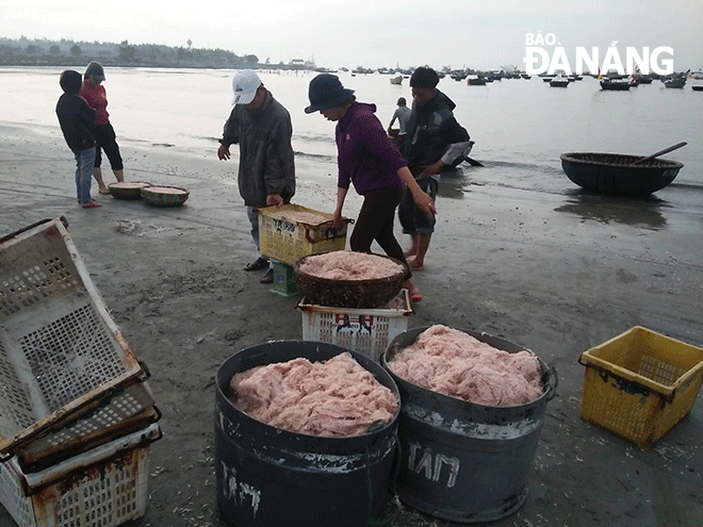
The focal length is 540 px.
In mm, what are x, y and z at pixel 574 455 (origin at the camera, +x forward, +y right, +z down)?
(3498, 1436, 1234)

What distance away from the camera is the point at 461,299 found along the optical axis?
5949 mm

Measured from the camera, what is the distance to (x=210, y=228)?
8.38 meters

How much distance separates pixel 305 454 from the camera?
227 centimetres

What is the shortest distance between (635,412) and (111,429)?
3.13m

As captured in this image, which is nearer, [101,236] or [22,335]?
[22,335]

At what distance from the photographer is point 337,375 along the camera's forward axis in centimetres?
283

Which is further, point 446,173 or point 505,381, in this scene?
point 446,173

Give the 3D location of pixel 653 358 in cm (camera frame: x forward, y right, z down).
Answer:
(414, 230, 72)

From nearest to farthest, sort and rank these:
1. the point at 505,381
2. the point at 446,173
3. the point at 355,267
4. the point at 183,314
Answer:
the point at 505,381 → the point at 355,267 → the point at 183,314 → the point at 446,173

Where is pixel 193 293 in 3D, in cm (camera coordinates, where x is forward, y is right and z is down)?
(583, -170, 32)

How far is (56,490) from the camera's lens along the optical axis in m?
2.35

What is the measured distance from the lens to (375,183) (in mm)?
4941

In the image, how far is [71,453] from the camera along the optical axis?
91.4 inches

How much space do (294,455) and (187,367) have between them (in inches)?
90.7

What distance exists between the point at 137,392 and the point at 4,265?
1.57 metres

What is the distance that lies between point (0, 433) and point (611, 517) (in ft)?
10.1

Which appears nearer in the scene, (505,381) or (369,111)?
(505,381)

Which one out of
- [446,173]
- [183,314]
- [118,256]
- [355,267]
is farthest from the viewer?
[446,173]

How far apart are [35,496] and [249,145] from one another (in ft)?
13.6

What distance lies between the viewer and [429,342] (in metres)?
3.29

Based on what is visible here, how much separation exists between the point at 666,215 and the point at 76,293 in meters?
11.6

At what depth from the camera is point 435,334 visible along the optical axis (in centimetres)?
340
